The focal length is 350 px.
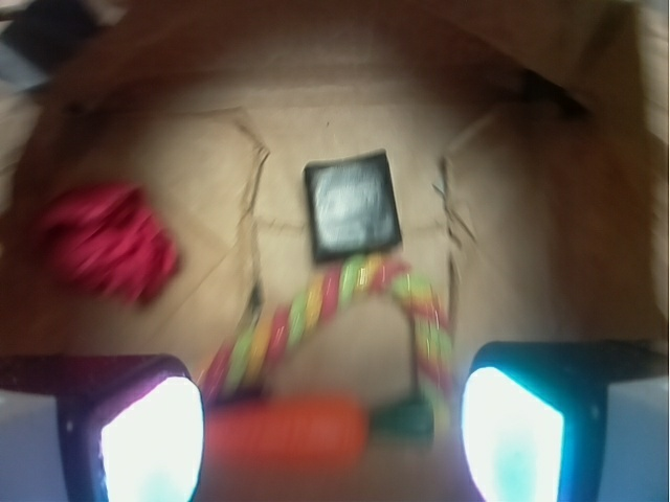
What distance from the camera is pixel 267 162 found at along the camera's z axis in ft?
0.580

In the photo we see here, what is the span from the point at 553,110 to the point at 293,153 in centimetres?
13.2

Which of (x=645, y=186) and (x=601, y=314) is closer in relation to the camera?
(x=645, y=186)

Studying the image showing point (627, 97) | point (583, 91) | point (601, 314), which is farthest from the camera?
point (601, 314)

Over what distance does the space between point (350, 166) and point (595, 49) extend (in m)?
0.099

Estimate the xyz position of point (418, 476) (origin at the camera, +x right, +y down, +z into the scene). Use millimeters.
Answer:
(52, 114, 173)

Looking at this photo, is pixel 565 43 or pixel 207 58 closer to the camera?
pixel 565 43

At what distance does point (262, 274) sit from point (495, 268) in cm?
12.1

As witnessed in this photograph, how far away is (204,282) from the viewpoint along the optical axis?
0.172m

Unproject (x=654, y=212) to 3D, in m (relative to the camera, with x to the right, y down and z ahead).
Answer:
(0.096, -0.012, 0.088)

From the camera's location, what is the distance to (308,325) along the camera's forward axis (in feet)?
0.560

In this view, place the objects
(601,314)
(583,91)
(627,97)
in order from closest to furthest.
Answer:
(627,97) → (583,91) → (601,314)

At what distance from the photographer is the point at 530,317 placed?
0.178 m

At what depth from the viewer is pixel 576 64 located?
0.111 meters

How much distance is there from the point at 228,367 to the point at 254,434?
1.38 inches

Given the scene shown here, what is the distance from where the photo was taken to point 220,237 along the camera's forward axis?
0.570 ft

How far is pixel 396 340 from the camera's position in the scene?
17.5 centimetres

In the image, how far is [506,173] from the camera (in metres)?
0.179

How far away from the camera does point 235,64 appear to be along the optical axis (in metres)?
0.172

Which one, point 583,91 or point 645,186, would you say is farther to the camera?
point 583,91

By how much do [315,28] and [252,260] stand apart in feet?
0.388

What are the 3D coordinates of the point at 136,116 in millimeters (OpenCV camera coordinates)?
(-94, -73, 174)
